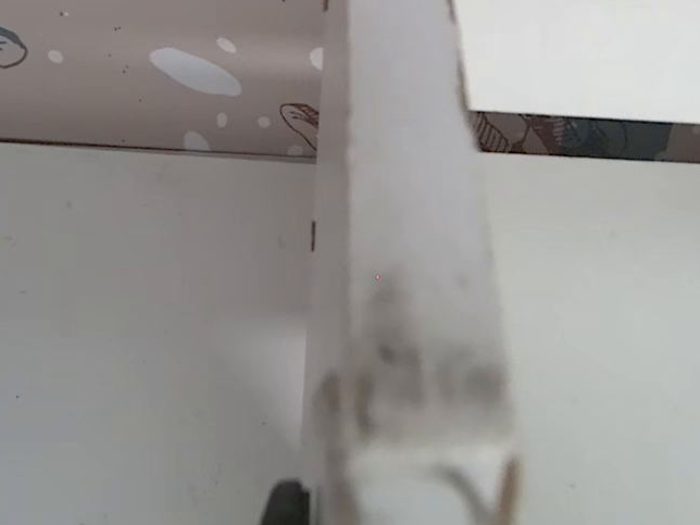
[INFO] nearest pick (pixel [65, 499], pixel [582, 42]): pixel [582, 42]
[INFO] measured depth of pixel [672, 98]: 16.0 centimeters
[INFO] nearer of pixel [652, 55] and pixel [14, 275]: pixel [652, 55]
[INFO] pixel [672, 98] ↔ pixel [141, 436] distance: 33.9 centimeters
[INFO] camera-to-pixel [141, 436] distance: 42.0 centimeters
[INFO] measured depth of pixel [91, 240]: 48.2 centimeters
